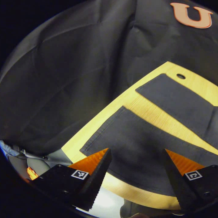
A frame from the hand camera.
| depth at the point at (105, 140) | 24.1 cm |
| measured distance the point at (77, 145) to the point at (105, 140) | 8.3 cm |
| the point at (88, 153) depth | 22.4 cm |
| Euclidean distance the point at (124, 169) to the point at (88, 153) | 10.1 cm |
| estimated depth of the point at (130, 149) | 21.5 cm |
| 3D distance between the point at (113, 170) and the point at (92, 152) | 7.5 cm |
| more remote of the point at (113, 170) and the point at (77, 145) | The point at (77, 145) |
